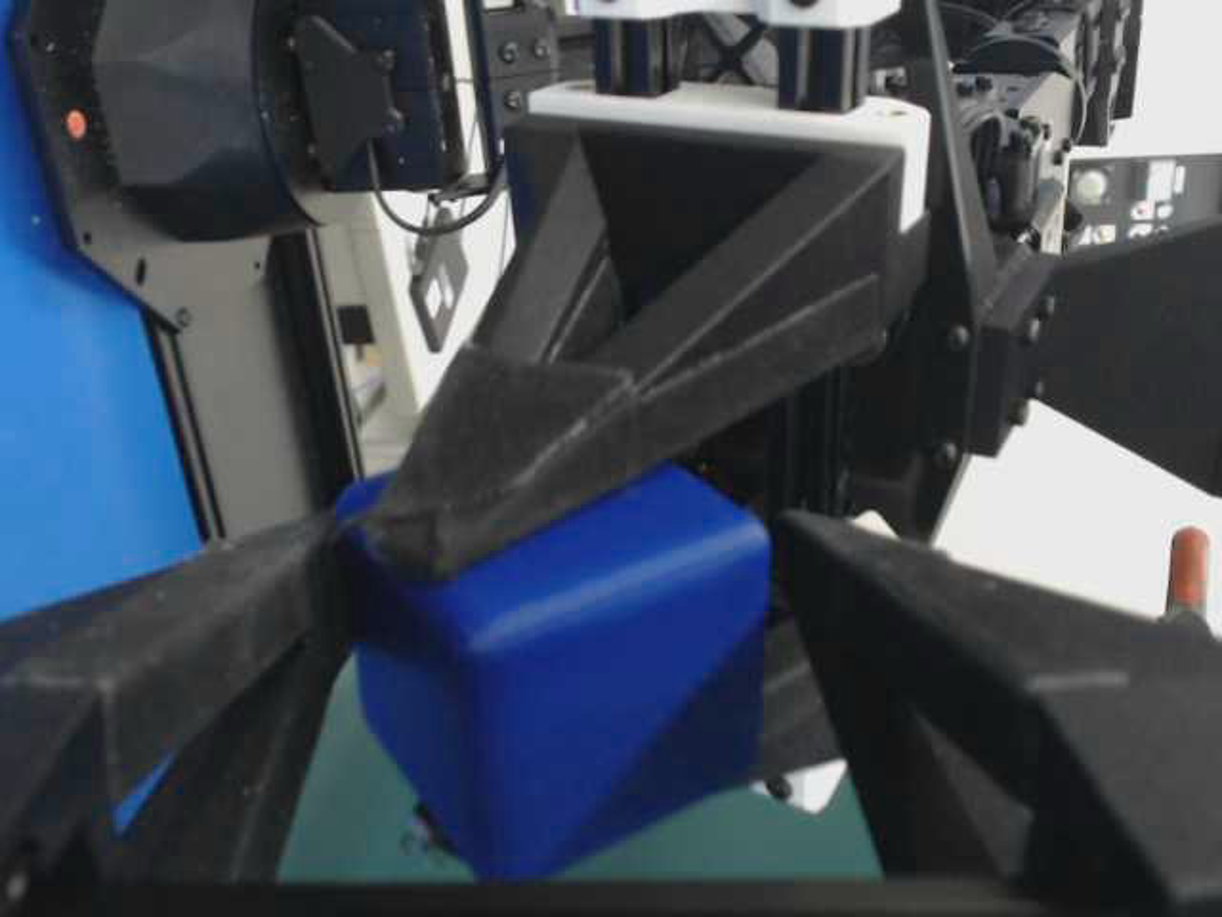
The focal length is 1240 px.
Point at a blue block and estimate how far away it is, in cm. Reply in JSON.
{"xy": [562, 696], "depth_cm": 13.7}
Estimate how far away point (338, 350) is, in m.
0.708
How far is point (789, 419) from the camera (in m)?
0.207
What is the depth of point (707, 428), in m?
0.162
